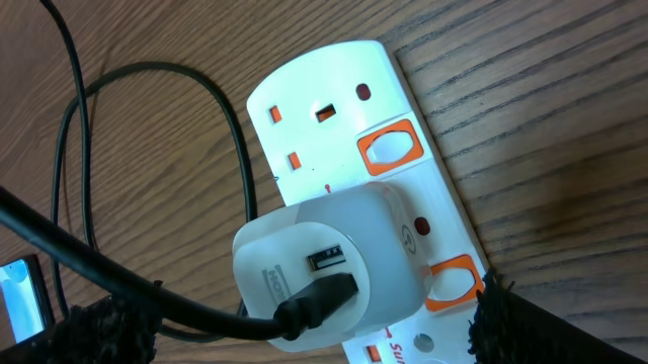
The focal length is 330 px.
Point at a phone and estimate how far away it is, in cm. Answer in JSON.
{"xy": [25, 297], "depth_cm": 31.7}
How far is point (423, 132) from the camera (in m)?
0.124
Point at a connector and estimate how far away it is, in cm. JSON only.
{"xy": [307, 308], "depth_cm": 8.1}
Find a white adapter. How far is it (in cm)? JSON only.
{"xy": [340, 233], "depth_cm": 9.7}
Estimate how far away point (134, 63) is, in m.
0.221
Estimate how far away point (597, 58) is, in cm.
11.1
